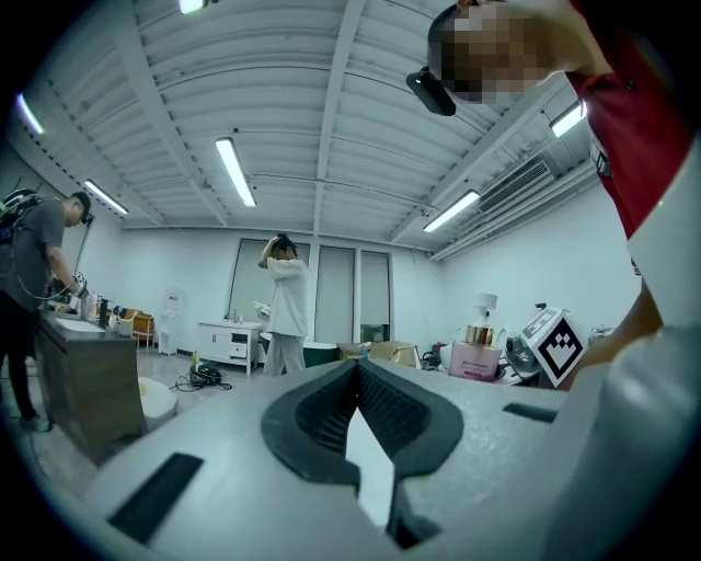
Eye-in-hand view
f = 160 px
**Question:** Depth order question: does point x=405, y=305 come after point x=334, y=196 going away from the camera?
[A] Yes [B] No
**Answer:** [A]

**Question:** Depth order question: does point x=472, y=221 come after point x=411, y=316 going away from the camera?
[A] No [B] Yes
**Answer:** [A]

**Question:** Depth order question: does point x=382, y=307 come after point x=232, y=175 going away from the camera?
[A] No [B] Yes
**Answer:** [B]

